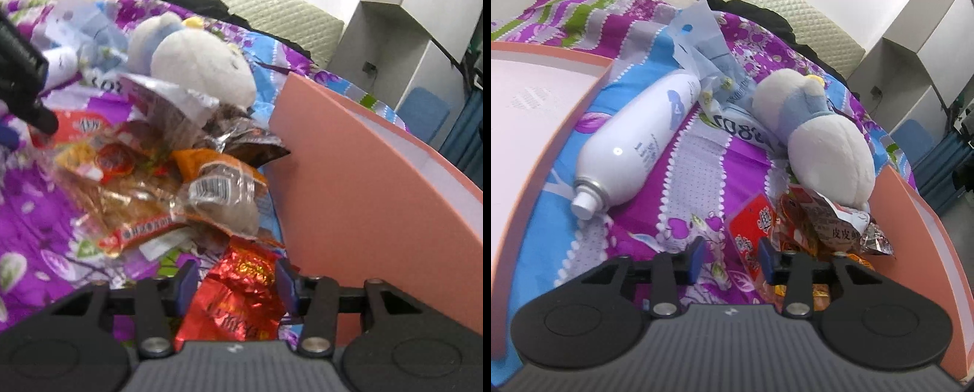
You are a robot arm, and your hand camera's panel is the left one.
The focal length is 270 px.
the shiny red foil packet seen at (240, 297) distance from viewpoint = 15.1 centimetres
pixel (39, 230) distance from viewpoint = 12.5 centimetres
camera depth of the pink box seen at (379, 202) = 12.9 centimetres
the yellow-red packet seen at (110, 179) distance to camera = 18.5 centimetres
